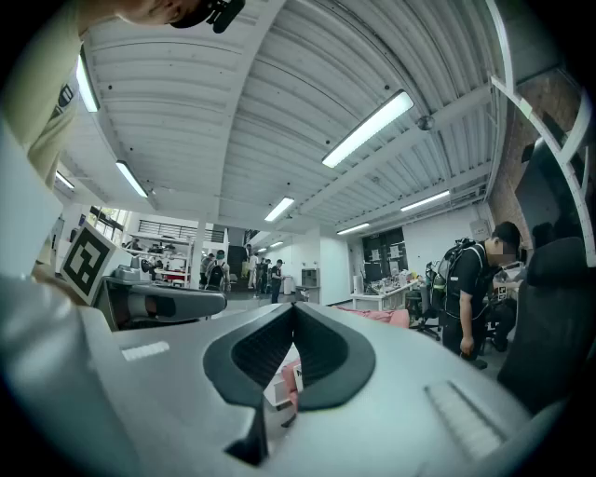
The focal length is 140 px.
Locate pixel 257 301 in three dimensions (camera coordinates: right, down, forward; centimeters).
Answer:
(-118.6, 215.1, 408.0)

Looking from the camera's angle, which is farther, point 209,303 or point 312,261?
point 312,261

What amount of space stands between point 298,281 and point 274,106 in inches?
202.36

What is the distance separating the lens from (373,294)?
2.03 metres

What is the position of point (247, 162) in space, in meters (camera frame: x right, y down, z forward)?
(-0.788, -1.149, 2.109)

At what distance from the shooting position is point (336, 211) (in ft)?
13.09

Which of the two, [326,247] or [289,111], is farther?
[326,247]

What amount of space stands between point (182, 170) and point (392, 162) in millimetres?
3748

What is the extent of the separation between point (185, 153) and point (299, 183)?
2085 millimetres

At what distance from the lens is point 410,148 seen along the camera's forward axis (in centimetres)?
165.2

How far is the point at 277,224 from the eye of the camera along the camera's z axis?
4.75 m

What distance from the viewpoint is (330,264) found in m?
4.63

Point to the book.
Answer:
(296,376)

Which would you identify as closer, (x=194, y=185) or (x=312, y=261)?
(x=194, y=185)

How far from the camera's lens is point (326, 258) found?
4602mm

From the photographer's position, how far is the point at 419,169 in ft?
6.68

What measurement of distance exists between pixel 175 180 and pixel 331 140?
9.838 feet

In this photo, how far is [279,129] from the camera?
155.2 cm
